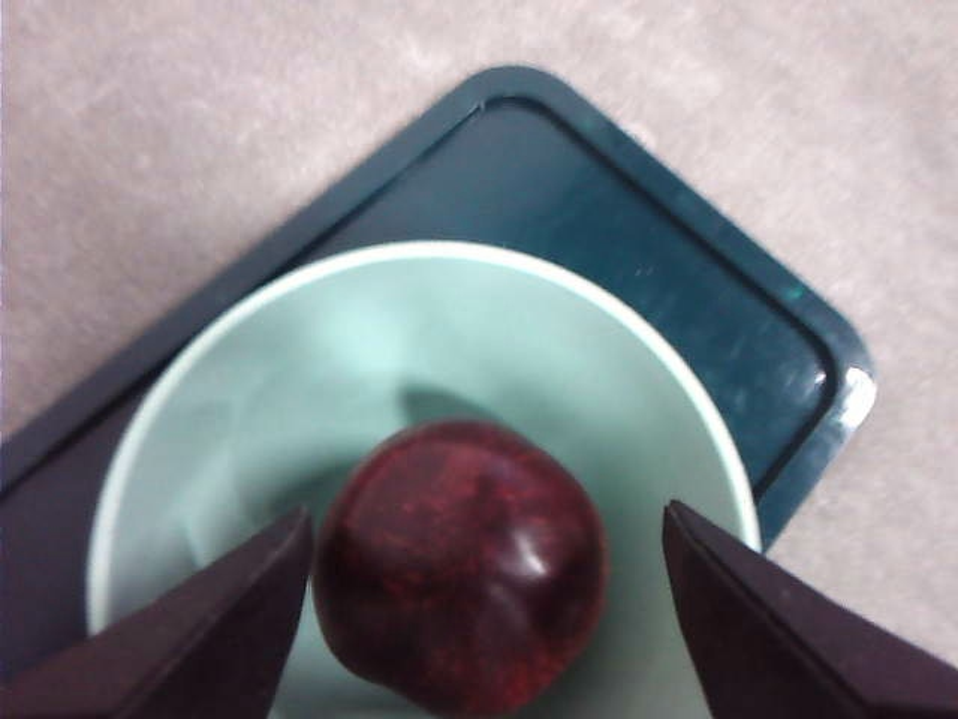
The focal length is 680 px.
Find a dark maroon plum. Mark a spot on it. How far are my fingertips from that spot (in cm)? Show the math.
Where the fingertips would meet: at (495, 523), depth ≈ 12.3 cm
Dark maroon plum: at (460, 572), depth ≈ 12.1 cm
Ahead = object depth − fingertip depth = 12.1 − 12.3 = -0.2 cm
Right of the fingertips ≈ -0.6 cm
Down from the fingertips ≈ 0.8 cm
Distance = √(ahead² + right² + down²) = √((-0.2)² + (-0.6)² + 0.8²) = 1.0 cm
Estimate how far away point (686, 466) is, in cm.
15.0
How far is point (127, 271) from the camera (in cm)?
19.6
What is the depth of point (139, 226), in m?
0.20
